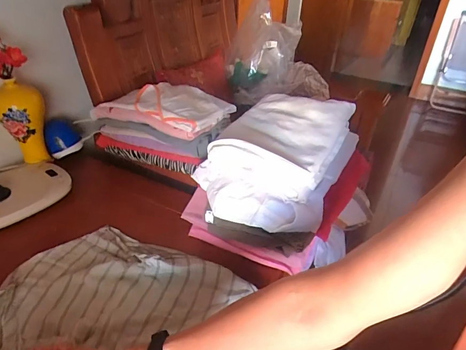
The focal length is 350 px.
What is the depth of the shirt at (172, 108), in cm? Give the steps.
Edges: (90, 115), (236, 107)
Physical size ~ 33.2 cm
Size in the image = sqrt((236 - 90)**2 + (115 - 107)**2) = 146 px
Distance = focal length * physical size / size in the image = 350 * 33.2 / 146 = 79.6 cm
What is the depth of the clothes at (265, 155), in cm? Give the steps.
Edges: (197, 167), (344, 167)
Physical size ~ 27.4 cm
Size in the image = 344 - 197 = 147 px
Distance = focal length * physical size / size in the image = 350 * 27.4 / 147 = 65.2 cm
